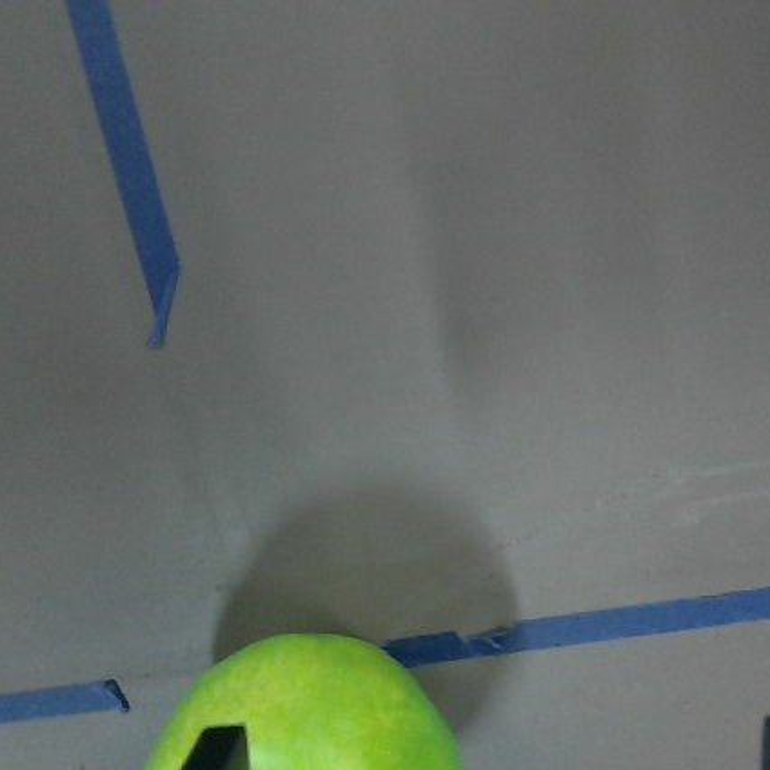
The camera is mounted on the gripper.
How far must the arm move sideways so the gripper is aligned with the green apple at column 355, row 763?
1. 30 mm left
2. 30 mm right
1

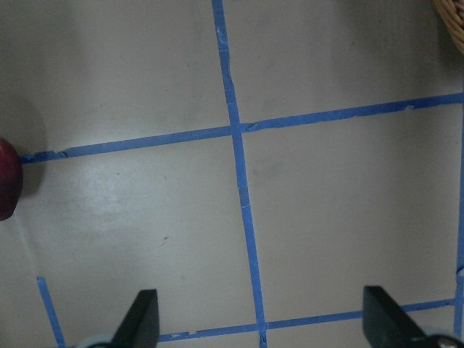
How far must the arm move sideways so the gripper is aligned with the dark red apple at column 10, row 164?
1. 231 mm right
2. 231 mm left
2

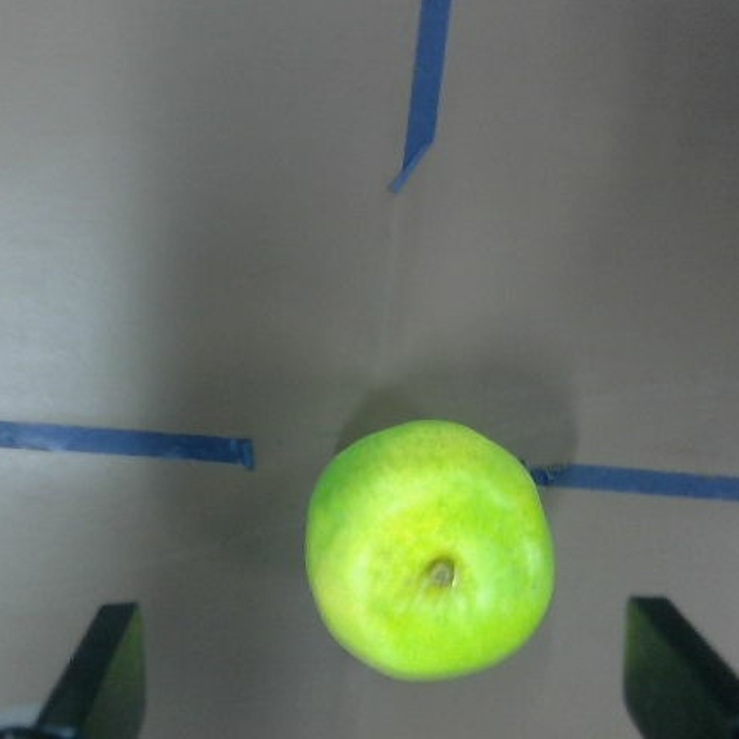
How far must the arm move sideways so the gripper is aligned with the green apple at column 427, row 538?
20 mm right

